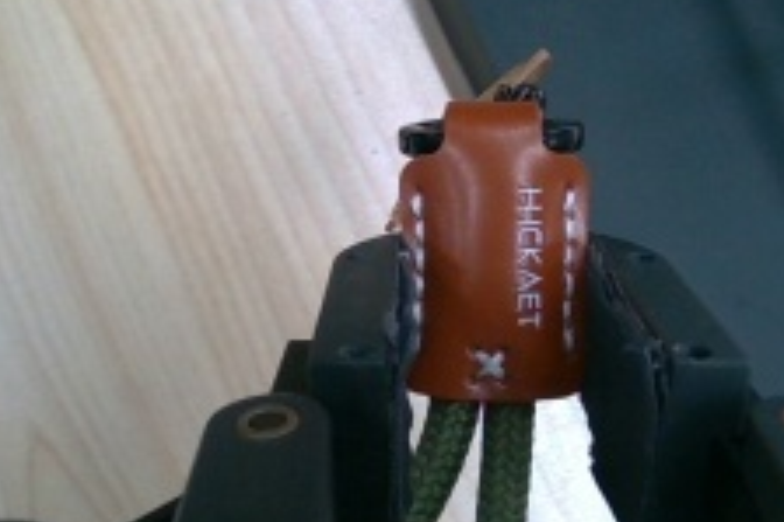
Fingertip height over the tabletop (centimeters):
12.8
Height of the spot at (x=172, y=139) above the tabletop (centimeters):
0.0
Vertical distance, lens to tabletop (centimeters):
23.8
